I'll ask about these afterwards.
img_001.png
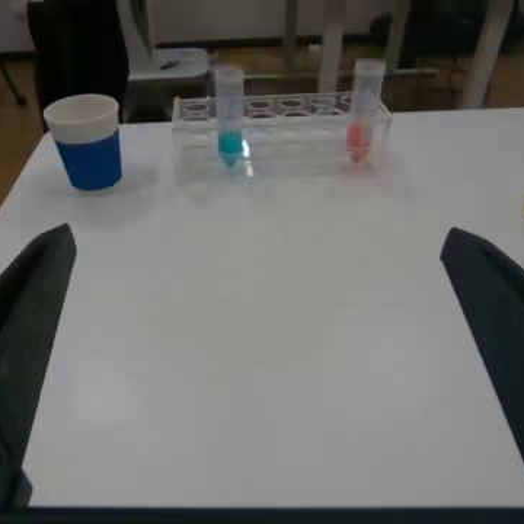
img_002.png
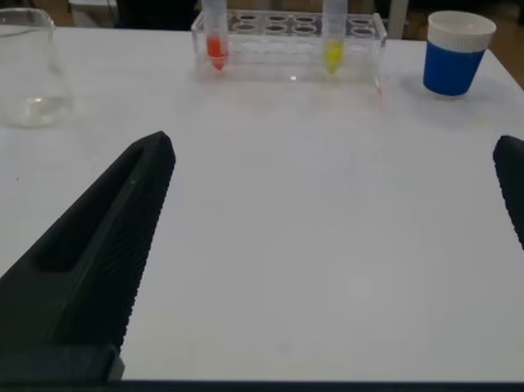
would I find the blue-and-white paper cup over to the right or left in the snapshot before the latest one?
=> left
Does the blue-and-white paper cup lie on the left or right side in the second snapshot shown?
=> right
